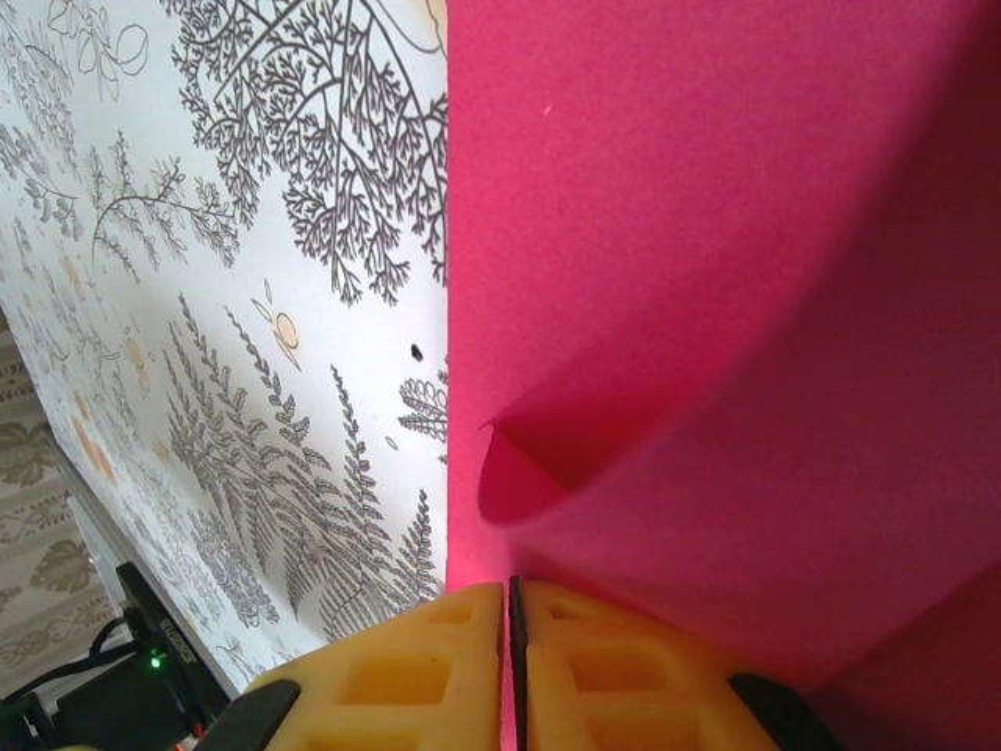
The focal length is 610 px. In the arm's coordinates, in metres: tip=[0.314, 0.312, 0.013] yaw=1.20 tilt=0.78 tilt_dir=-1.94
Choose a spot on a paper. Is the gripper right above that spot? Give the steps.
Paper: at (704, 282)
Going straight down, the gripper lands at: (520, 601)
Gap right in the picture ≈ 0.024 m
Gap up in the picture ≈ 0.056 m
Picture right, in the arm's axes = (cos(yaw), sin(yaw)) = (cos(1.20), sin(1.20)) = (0.362, 0.932)
Picture up, in the arm's axes = (-sin(yaw), cos(yaw)) = (-0.932, 0.362)
Move = gap right * picture right + gap up * picture up = 0.024 * (0.362, 0.932) + 0.056 * (-0.932, 0.362) = (-0.044, 0.043) m
Target = tip + move = (0.314, 0.312) + (-0.044, 0.043) = (0.270, 0.355) m
Distance to move = sqrt((-0.044)^2 + 0.043^2) = 0.062 m
Lined up (within 0.02 m)? 0.062 >= 0.02, so no
